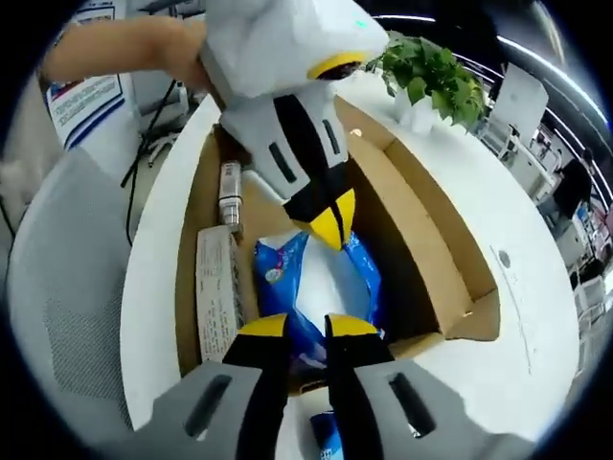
need distance the small bottle at column 230, row 196 to point column 189, row 157
Give it in centimetres. Digits only.
19.6
If I'm looking through this camera, how far away is the small bottle at column 230, row 196 in centimetres? Digits only.
22.4
Could you figure out which of the white printed carton at column 216, row 287 and the potted plant at column 430, row 73 is farther away?
potted plant
What depth would a depth sensor at the camera report for point column 446, row 373 in centimetres? Digits only.
13.8
Which of these two is further from the camera: point column 346, row 292, point column 189, row 157?
point column 189, row 157
Order point column 406, row 311 and point column 180, row 147 by distance to the camera: which is closest?
point column 406, row 311
Please compare point column 273, row 181 and point column 148, row 194 and say which is nearer to the camera.
point column 273, row 181
Point column 273, row 181 and point column 346, row 292: distance in centimetres? Digits only.
9.9
